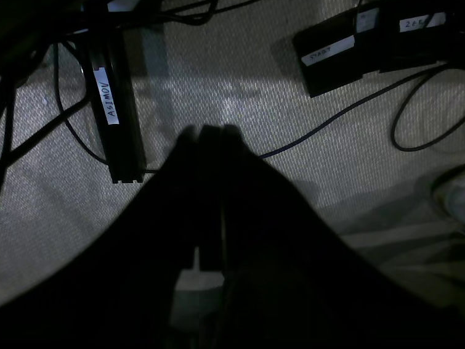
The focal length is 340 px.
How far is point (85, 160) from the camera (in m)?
0.576
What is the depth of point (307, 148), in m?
0.654
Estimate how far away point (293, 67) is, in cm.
56.5
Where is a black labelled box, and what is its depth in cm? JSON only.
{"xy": [111, 111], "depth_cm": 50.1}
